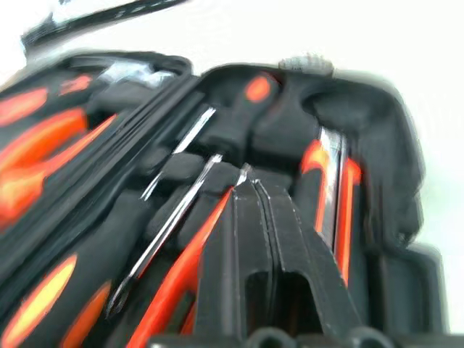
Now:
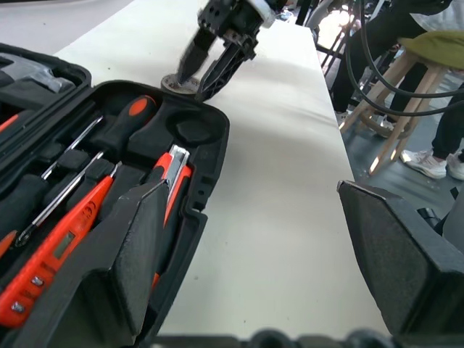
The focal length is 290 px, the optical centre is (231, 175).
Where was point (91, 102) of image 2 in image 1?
[196, 94]
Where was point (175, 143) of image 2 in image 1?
[323, 129]
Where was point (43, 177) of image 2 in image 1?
[146, 195]
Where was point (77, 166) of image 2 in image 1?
[189, 175]
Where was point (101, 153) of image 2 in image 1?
[220, 154]
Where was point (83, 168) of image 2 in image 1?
[196, 178]
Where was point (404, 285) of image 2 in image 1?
on the gripper
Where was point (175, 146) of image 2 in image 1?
[324, 132]
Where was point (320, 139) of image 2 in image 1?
out of view
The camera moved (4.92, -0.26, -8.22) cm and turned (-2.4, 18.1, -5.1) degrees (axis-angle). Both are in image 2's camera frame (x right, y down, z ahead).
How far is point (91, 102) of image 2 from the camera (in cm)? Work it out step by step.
Match in image 1: (196, 94)
Lens distortion: small
With the camera's turn undone = (196, 94) rotated by (2.4, -18.1, 5.1) degrees = (104, 65)
Disparity in y = 65 − 102 = -37 px
Pixels from centre = 65 − 175 = -110 px
Depth = (focal length × move down − pixels from centre × move ahead) / disparity = (290 × (-0.26) − (-110) × (-8.22)) / (-37) = (-75.4 − 904.2) / (-37) = -979.6 / (-37) = 26.5 cm
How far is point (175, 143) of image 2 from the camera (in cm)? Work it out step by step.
Match in image 1: (323, 129)
Lens distortion: small
With the camera's turn undone = (323, 129) rotated by (2.4, -18.1, 5.1) degrees = (233, 123)
Disparity in x = 233 − 175 = 58 px
Pixels from centre = 233 − 231 = 2 px
Depth = (focal length × move right − pixels from centre × move ahead) / disparity = (290 × 4.92 − 2 × (-8.22)) / 58 = (1426.8 − (-16.44)) / 58 = 1443.24 / 58 = 24.9 cm
